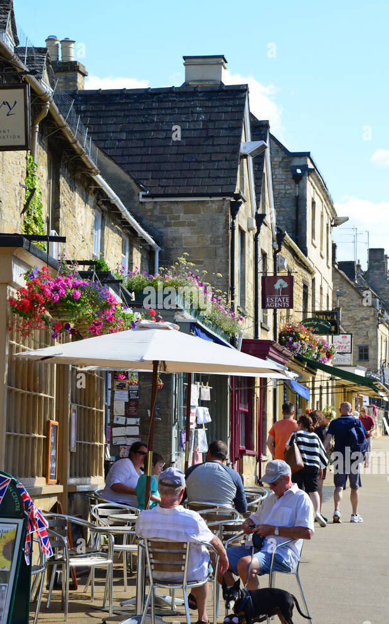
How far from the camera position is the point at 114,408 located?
50.1 feet

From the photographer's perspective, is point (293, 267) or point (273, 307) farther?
point (293, 267)

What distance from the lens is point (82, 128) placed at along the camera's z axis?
1665 cm

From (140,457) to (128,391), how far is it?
15.8 ft

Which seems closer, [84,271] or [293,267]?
[84,271]

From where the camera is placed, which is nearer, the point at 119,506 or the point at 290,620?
the point at 290,620

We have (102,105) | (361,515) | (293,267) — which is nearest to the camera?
(361,515)

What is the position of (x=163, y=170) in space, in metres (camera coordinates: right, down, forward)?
(-0.65, -2.97, 20.86)

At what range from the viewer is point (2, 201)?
37.3 ft

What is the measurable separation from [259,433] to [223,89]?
8.02 meters

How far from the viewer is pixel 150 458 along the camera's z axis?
346 inches

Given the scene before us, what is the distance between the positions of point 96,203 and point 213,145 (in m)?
5.44

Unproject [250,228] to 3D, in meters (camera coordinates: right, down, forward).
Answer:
(1.27, -1.89, 22.44)

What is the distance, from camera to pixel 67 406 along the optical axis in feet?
36.5

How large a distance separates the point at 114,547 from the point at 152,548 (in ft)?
3.78

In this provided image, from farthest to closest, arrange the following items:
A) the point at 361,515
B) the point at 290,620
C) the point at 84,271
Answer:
the point at 361,515, the point at 84,271, the point at 290,620

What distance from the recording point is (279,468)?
8329 millimetres

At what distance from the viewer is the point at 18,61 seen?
11117 mm

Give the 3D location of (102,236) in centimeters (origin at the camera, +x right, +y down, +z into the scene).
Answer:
(-158, -129, 1690)

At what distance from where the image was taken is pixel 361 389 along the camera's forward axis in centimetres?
3786

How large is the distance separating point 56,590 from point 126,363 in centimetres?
241

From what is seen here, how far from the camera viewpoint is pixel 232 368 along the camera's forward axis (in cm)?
913

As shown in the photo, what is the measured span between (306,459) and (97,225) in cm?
567
